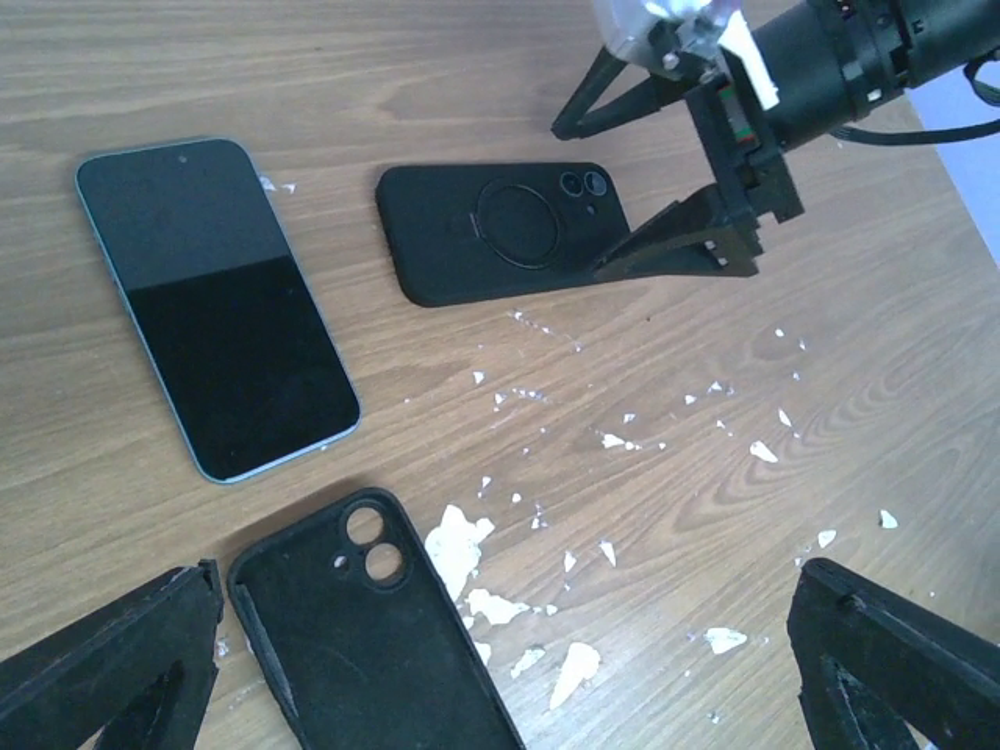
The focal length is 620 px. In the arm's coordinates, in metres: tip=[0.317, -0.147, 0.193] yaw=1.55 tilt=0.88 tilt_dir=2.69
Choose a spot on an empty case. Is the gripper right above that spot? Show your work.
Empty case: at (367, 633)
Where the gripper would land: (308, 597)
Gap right in the picture ≈ 0.024 m
Gap up in the picture ≈ -0.014 m
Picture right, in the arm's axes = (cos(yaw), sin(yaw)) = (cos(1.55), sin(1.55)) = (0.021, 1.000)
Picture up, in the arm's axes = (-sin(yaw), cos(yaw)) = (-1.000, 0.021)
Move = gap right × picture right + gap up × picture up = 0.024 × (0.021, 1.000) + (-0.014) × (-1.000, 0.021) = (0.015, 0.024) m
Target = tip + move = (0.317, -0.147) + (0.015, 0.024) = (0.332, -0.123) m
Length of the move = √(0.015² + 0.024²) = 0.028 m
Lined up (within 0.02 m)? 0.028 ≥ 0.02, so no
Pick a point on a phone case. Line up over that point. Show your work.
Phone case: at (485, 235)
Where the gripper would land: (308, 597)
Gap right in the picture ≈ 0.073 m
Gap up in the picture ≈ 0.179 m
Picture right, in the arm's axes = (cos(yaw), sin(yaw)) = (cos(1.55), sin(1.55)) = (0.021, 1.000)
Picture up, in the arm's axes = (-sin(yaw), cos(yaw)) = (-1.000, 0.021)
Move = gap right × picture right + gap up × picture up = 0.073 × (0.021, 1.000) + 0.179 × (-1.000, 0.021) = (-0.177, 0.077) m
Target = tip + move = (0.317, -0.147) + (-0.177, 0.077) = (0.140, -0.070) m
Length of the move = √((-0.177)² + 0.077²) = 0.193 m
Lined up before moving (within 0.02 m)? 0.193 ≥ 0.02, so no
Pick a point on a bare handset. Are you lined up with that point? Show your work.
Bare handset: at (214, 305)
Where the gripper would land: (308, 597)
Gap right in the picture ≈ -0.049 m
Gap up in the picture ≈ 0.117 m
Picture right, in the arm's axes = (cos(yaw), sin(yaw)) = (cos(1.55), sin(1.55)) = (0.021, 1.000)
Picture up, in the arm's axes = (-sin(yaw), cos(yaw)) = (-1.000, 0.021)
Move = gap right × picture right + gap up × picture up = -0.049 × (0.021, 1.000) + 0.117 × (-1.000, 0.021) = (-0.118, -0.047) m
Target = tip + move = (0.317, -0.147) + (-0.118, -0.047) = (0.199, -0.194) m
Length of the move = √((-0.118)² + (-0.047)²) = 0.127 m
Lined up (within 0.02 m)? 0.127 ≥ 0.02, so no
